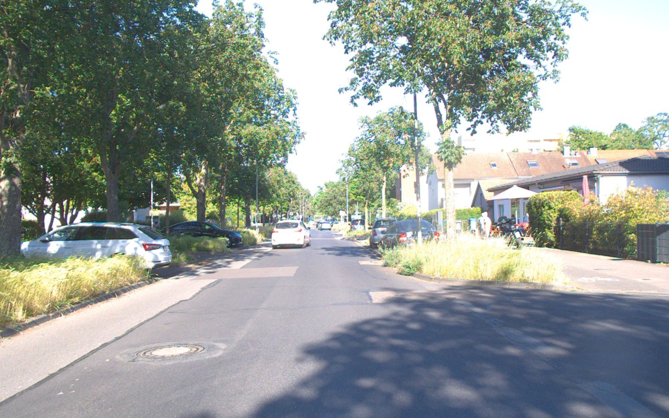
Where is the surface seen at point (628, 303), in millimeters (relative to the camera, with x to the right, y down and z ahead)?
(4929, 1507, 10753)

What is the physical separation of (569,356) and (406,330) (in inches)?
92.0

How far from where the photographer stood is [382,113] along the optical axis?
41003mm

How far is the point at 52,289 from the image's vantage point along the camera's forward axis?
448 inches

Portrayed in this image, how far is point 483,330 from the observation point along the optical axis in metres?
8.50

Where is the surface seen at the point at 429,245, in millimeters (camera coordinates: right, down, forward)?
(3059, 1133, 20808)

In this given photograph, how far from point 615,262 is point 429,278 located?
19.6 feet

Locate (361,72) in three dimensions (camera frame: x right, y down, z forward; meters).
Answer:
(0.82, -3.96, 19.59)

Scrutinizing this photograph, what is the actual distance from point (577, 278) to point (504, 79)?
7.25m

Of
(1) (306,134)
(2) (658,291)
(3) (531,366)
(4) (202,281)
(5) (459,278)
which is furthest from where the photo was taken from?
(1) (306,134)

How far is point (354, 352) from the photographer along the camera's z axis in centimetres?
722

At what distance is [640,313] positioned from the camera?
9768mm

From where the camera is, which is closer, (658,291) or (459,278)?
(658,291)

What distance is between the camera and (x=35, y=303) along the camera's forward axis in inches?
427

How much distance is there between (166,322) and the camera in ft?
31.8

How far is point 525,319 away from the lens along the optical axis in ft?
30.5

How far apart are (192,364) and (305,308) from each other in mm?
4025

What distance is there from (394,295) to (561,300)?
3076 mm

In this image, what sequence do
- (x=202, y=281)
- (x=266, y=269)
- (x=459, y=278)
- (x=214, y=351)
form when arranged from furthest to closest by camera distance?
1. (x=266, y=269)
2. (x=202, y=281)
3. (x=459, y=278)
4. (x=214, y=351)

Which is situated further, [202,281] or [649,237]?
[649,237]

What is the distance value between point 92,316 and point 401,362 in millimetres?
6412

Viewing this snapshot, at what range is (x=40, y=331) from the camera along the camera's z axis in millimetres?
9454

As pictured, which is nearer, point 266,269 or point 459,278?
point 459,278
